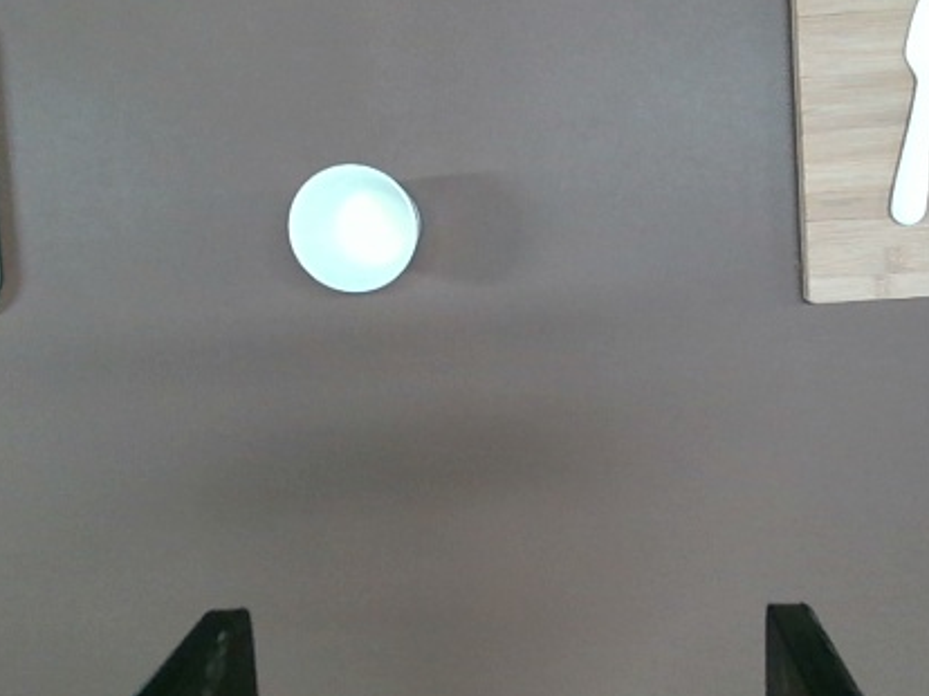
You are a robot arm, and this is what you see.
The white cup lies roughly 42.4 cm from the fingertips.
